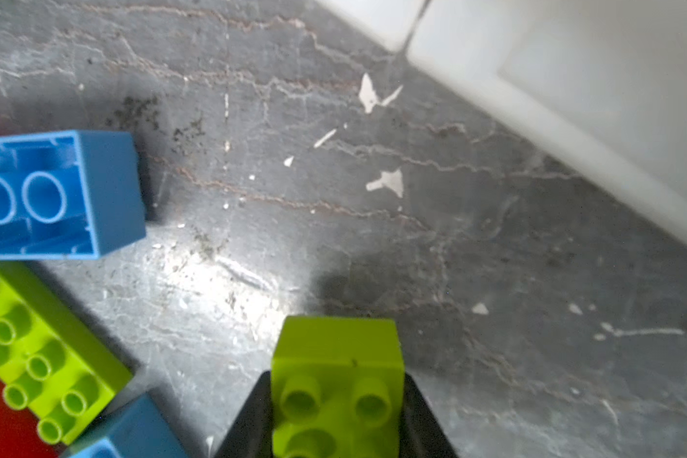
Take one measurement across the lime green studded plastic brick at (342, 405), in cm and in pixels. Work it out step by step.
Real span ≈ 3.1 cm
Edges: (272, 405), (401, 405)
Span in the image = 401 - 272 = 129 px
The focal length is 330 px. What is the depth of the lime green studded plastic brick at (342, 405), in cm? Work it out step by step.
Distance from the camera = focal length × real span / span in the image = 330 × 3.1 / 129 = 7.9 cm
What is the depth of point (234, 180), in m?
0.104
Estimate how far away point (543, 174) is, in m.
0.092
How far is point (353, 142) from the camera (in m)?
0.097
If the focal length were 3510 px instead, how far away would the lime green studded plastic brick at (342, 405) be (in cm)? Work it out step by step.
Distance from the camera = focal length × real span / span in the image = 3510 × 3.1 / 129 = 84.3 cm
